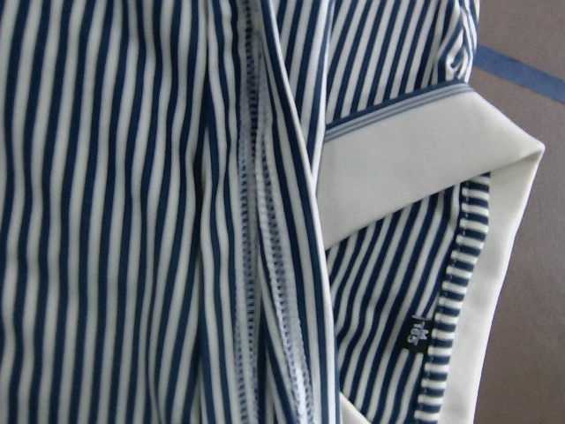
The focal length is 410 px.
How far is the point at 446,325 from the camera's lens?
166mm

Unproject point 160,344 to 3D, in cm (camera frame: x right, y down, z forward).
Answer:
(-4.2, 4.6, 13.9)

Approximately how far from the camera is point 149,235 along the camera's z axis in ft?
0.451

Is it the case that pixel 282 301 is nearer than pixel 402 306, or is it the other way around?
pixel 282 301

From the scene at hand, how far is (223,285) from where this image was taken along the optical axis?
0.141 m

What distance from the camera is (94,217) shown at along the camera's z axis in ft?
0.438

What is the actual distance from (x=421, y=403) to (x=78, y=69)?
6.98 inches

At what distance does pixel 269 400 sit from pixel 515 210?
0.122 m

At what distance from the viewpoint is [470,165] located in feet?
0.511

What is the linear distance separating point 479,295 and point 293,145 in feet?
0.338

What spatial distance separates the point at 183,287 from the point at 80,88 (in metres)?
0.073

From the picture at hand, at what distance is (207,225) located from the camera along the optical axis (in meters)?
0.139

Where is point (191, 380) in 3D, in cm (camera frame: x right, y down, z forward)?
(-3.2, 5.9, 14.2)

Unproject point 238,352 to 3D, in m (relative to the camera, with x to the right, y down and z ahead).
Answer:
(-0.016, 0.050, 0.143)

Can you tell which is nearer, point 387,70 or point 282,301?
point 282,301

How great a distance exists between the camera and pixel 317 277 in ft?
0.451

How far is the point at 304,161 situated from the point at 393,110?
47 mm

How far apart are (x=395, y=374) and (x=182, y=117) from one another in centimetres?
12.9

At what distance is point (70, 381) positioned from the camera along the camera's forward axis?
0.136 meters

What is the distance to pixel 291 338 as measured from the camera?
138 mm
